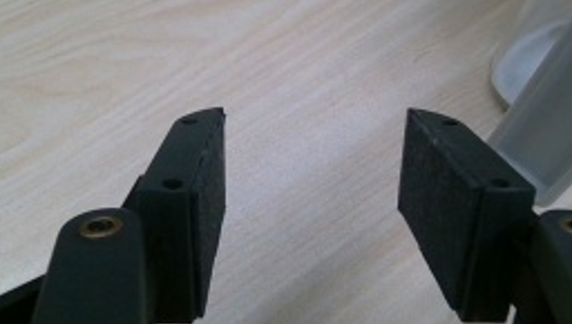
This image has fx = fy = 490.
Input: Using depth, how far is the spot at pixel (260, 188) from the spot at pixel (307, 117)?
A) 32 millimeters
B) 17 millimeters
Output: A
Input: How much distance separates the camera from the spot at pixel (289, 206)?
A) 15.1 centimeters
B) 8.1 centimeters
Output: A
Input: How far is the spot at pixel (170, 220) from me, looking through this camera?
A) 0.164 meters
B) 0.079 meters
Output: B
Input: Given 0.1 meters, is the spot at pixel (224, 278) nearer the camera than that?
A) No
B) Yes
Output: A
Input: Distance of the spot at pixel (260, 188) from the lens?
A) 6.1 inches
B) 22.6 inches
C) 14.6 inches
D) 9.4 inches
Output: A
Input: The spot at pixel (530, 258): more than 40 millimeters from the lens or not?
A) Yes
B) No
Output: A
